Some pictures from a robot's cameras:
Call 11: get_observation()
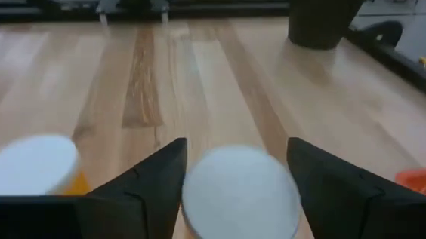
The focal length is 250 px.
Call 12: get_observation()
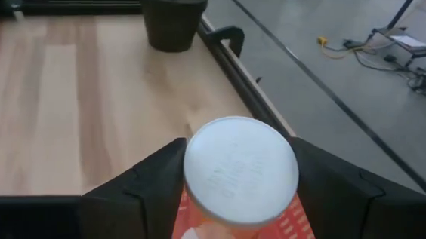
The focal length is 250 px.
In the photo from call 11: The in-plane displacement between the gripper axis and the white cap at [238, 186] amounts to 0.002 m to the left and 0.001 m down.
